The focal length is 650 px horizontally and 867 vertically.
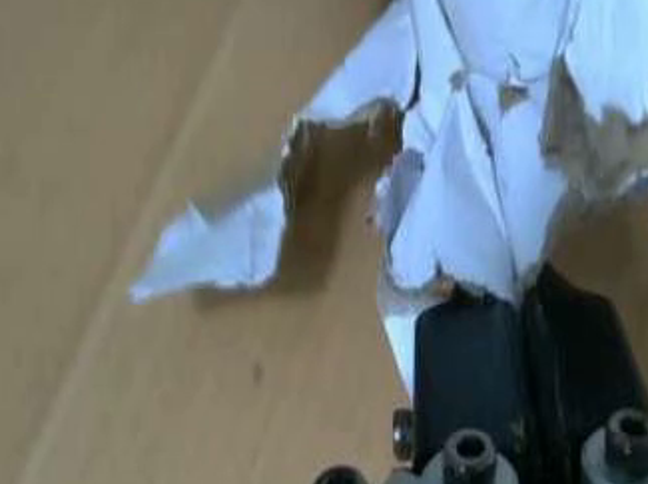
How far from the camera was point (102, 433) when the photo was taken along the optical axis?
185mm

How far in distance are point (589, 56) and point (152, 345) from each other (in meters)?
0.132

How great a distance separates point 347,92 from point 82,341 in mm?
97

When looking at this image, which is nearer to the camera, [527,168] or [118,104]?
[527,168]

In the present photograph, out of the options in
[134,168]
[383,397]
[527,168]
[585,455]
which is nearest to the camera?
[585,455]

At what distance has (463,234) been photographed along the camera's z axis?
12.0 cm

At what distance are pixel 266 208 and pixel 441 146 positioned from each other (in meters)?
0.056

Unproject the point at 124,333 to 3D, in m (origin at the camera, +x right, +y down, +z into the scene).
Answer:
(-0.056, 0.020, 0.195)

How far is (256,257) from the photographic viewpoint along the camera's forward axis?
0.165 meters

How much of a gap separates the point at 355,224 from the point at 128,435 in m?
0.075

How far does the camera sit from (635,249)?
0.544 feet

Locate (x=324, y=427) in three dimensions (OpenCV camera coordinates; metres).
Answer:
(0.000, 0.036, 0.168)

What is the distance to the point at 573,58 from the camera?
4.37 inches

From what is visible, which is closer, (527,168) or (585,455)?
(585,455)

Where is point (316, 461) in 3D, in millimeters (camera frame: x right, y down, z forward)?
(-2, 42, 165)

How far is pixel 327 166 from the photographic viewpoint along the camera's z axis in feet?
0.630

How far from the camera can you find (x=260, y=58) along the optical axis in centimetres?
21.7

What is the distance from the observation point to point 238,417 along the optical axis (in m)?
0.176

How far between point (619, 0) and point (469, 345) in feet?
0.174

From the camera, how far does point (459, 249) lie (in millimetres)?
120

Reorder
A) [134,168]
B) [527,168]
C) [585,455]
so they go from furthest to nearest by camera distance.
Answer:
[134,168]
[527,168]
[585,455]

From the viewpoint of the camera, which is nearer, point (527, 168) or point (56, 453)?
point (527, 168)
